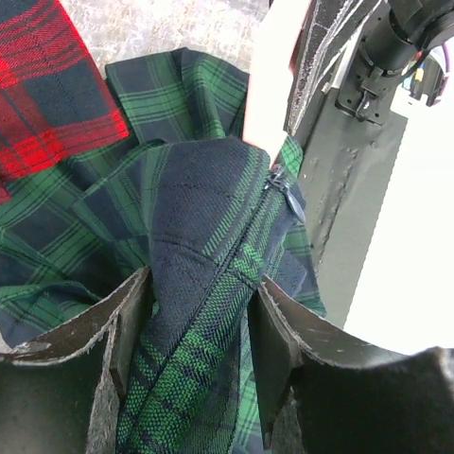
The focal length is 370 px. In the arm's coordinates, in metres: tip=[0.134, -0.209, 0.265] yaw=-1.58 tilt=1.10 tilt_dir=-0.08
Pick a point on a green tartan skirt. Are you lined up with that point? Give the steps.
Green tartan skirt: at (209, 227)
Spot straight below the gripper: (199, 274)
Gap right in the image ≈ 0.001 m
Gap up in the image ≈ 0.014 m
Image right, in the arm's axes = (cos(yaw), sin(yaw)) = (cos(-1.58), sin(-1.58)) = (-0.009, -1.000)
Image up, in the arm's axes = (-sin(yaw), cos(yaw)) = (1.000, -0.009)
Move = gap right * image right + gap up * image up = 0.001 * (-0.009, -1.000) + 0.014 * (1.000, -0.009) = (0.014, -0.001) m
New position = tip + move = (0.134, -0.209) + (0.014, -0.001) = (0.148, -0.210) m
Length of the move = sqrt(0.014^2 + (-0.001)^2) = 0.014 m
Lined up (within 0.02 m)? 0.014 < 0.02, so yes
